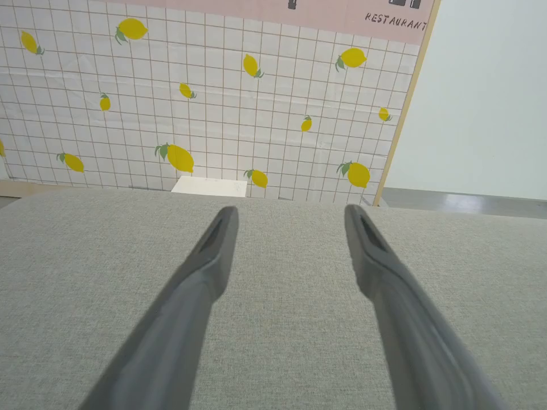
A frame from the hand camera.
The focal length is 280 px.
1. Is point 40,249 more in the foreground than point 408,200? (yes/no)
Yes.
2. Let me know the depth of point 503,107. Measure in cm.
Around 101.9cm.
3. Which of point 452,138 and point 506,332 is at the greater distance from the camera?
Point 452,138.
4. From where this photo was taken, how far away is point 402,193? Measure in cm.
Around 122.2cm.
5. i need the depth for point 514,209
Measure in cm.
Around 126.8cm.
